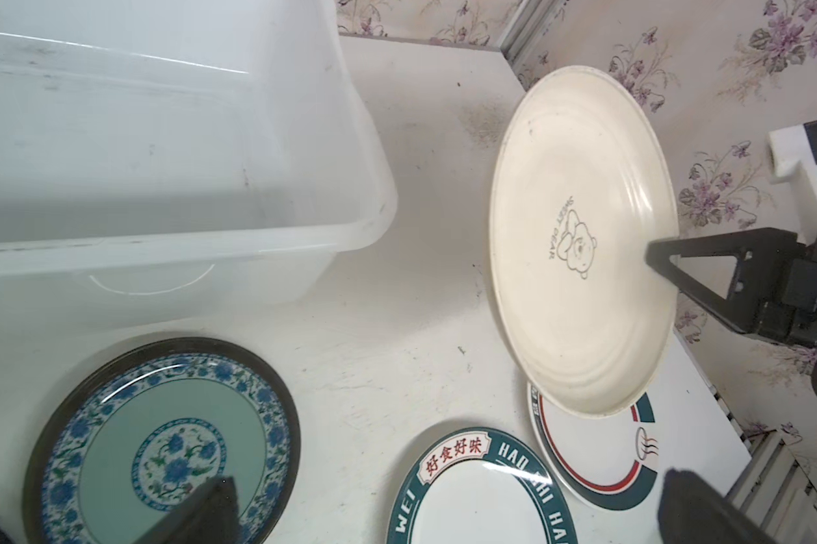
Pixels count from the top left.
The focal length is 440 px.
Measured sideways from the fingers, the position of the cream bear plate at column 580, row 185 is eight centimetres right.
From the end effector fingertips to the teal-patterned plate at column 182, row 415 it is twenty-nine centimetres.
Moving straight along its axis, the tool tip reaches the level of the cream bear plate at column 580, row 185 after twenty-two centimetres.
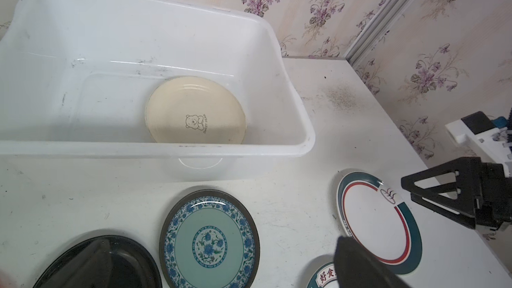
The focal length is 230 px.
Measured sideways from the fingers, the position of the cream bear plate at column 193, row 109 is six centimetres left.
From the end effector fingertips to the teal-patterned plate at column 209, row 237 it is twenty-nine centimetres.
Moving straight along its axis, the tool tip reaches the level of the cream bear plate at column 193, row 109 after thirty-six centimetres.
